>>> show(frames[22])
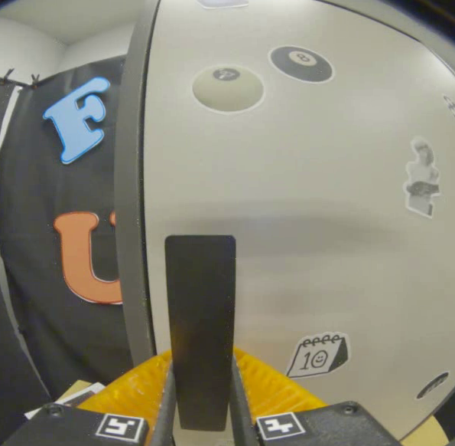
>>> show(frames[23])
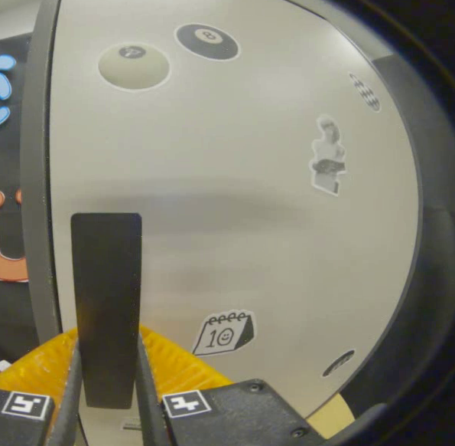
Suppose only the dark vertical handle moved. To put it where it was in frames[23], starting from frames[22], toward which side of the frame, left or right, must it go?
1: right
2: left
2
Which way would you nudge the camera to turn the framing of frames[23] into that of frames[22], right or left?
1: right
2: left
2
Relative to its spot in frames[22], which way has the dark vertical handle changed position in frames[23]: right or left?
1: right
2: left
2
